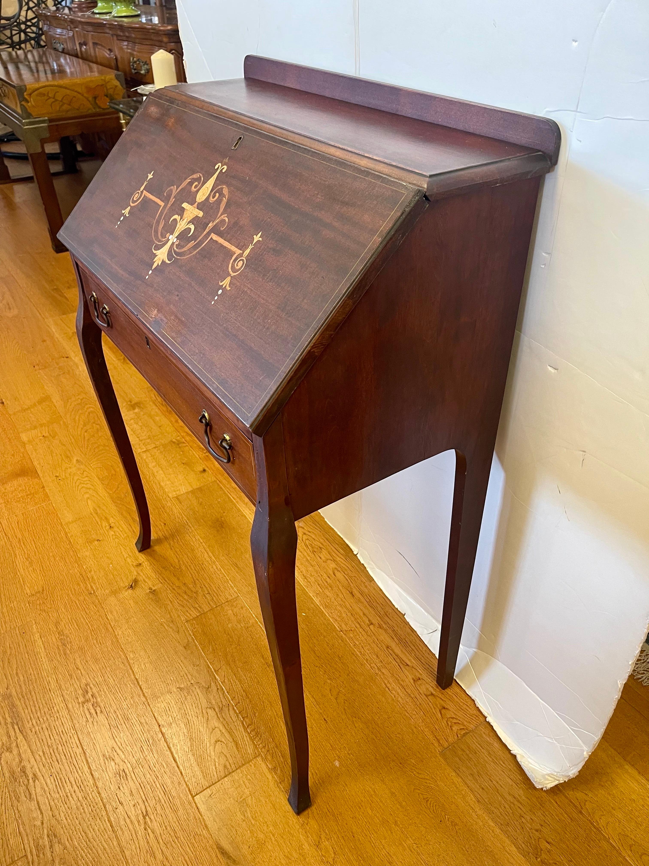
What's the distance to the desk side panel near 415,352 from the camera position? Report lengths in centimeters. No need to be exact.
~130 cm
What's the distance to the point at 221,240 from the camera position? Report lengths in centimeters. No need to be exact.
~140 cm
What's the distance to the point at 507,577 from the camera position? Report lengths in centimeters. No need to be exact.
~171 cm
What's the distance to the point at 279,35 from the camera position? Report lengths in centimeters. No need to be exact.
~181 cm
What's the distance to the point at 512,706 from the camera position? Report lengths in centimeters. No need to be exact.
~179 cm
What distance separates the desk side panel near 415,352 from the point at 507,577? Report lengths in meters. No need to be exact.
~0.60 m
